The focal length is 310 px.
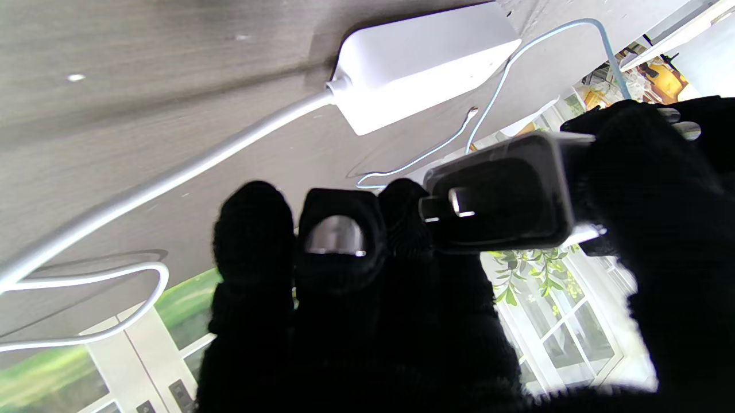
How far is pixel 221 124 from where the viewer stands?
0.161m

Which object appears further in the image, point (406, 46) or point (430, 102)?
point (430, 102)

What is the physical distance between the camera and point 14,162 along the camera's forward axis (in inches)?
4.44

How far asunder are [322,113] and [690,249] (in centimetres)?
19.4

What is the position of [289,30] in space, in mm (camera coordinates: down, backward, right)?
(-72, -129, -36)

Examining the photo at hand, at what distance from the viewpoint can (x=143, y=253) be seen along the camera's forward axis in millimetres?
262

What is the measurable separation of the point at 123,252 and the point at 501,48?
0.303 m

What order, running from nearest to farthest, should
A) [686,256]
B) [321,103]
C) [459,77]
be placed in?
1. [686,256]
2. [321,103]
3. [459,77]

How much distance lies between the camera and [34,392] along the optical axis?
39.1 centimetres

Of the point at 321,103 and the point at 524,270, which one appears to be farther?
the point at 524,270

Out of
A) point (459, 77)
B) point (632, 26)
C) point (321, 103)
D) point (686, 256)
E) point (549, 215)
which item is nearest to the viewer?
point (686, 256)

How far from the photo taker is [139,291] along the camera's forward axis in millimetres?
362

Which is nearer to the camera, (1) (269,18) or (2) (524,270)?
(1) (269,18)

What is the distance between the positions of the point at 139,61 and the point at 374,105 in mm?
98

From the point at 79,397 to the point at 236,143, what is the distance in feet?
1.686

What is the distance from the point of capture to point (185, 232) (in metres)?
0.271

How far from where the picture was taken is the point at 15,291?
0.654 ft

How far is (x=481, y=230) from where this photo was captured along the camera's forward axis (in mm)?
89

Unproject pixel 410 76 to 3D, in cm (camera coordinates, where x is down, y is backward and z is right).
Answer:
(-6.3, -15.5, 1.8)

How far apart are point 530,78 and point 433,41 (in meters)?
0.377

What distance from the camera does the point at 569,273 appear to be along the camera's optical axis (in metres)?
0.933

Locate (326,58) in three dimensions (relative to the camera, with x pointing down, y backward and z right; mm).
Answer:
(-74, -160, -25)

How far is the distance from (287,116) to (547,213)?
0.394ft
